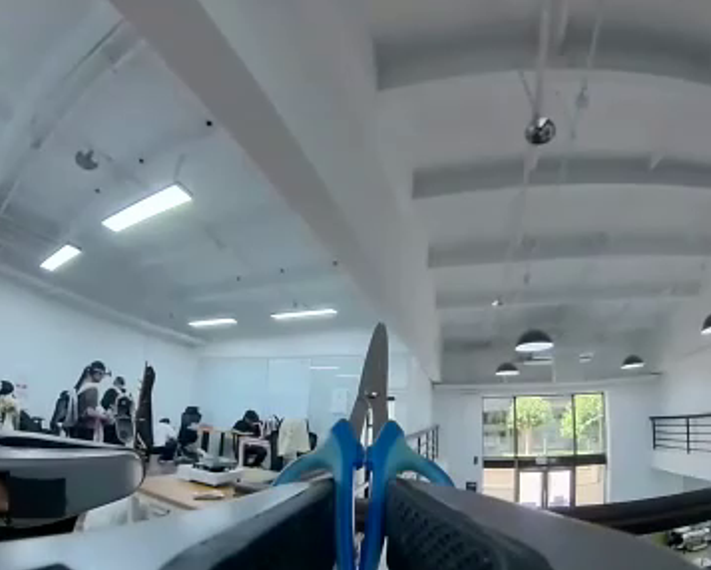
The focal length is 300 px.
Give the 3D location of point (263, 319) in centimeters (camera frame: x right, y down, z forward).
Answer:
(-199.1, 72.4, 636.6)

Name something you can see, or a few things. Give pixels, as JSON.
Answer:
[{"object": "handles", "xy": [363, 503]}]

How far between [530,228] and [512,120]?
182.7cm

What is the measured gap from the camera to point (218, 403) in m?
5.745

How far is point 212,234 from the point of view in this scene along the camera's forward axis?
14.322ft

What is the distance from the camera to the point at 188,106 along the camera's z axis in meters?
2.441

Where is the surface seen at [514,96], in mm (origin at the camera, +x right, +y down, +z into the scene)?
(1352, -1686, 2298)

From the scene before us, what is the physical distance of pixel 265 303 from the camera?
6298mm

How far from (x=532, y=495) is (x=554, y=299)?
14.699 ft

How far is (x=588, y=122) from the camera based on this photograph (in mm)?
2327

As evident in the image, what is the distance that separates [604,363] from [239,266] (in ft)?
25.346

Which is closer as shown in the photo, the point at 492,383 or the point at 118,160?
the point at 118,160

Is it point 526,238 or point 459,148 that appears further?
point 526,238

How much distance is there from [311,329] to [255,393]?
1.760 metres

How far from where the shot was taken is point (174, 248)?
15.431ft

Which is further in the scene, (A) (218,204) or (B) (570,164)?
(A) (218,204)

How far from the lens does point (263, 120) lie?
3.319ft

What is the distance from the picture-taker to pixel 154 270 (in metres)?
5.351
